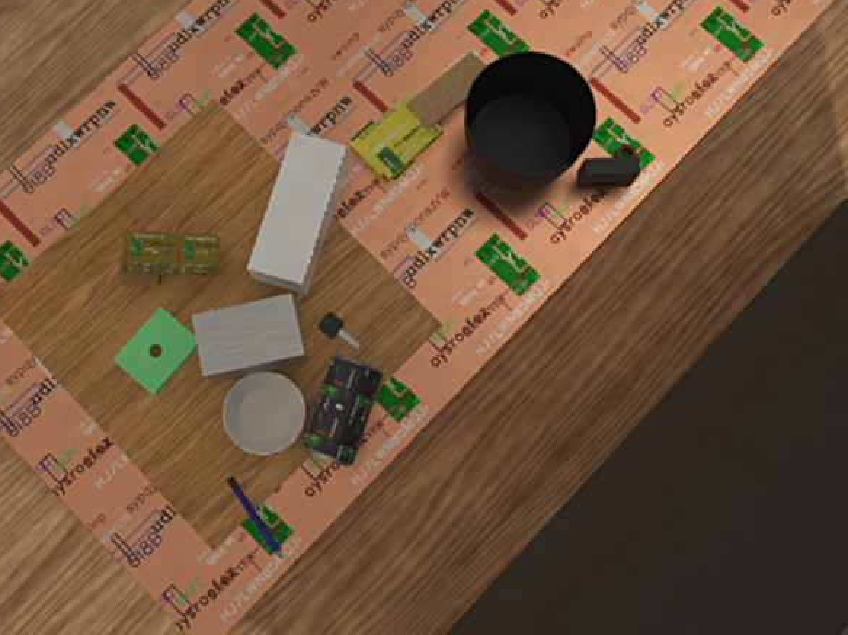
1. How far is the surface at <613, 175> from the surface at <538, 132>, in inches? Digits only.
4.8
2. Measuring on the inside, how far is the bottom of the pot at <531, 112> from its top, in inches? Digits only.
4.0
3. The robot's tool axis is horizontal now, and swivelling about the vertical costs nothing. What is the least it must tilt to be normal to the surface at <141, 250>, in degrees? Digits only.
78
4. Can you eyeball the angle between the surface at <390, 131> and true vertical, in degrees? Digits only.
90
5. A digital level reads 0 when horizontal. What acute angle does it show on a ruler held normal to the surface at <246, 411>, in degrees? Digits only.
88
